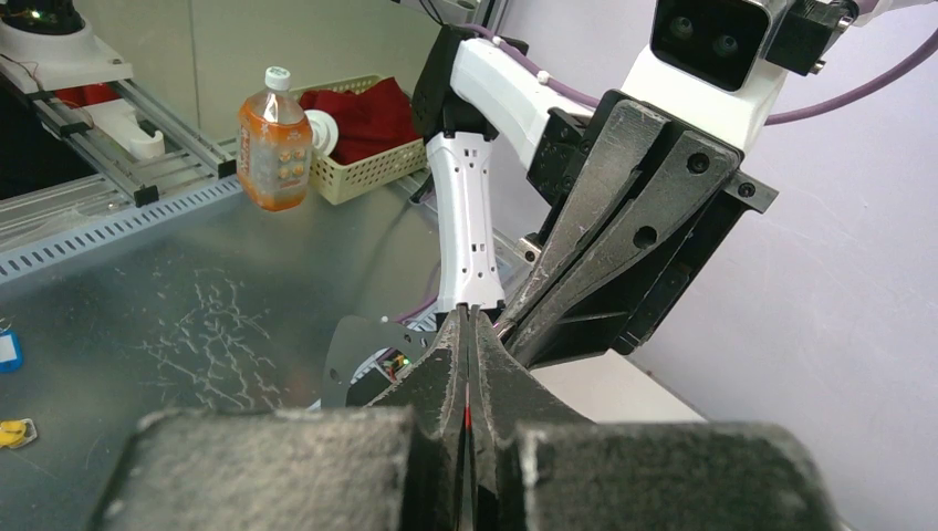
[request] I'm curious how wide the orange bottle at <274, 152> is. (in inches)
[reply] 3.7
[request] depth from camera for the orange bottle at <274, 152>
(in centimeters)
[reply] 63.1
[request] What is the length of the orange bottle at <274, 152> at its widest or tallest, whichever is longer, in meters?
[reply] 0.199
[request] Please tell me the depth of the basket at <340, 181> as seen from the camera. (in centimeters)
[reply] 72.5
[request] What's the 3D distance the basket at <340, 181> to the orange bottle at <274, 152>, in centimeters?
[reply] 11.5
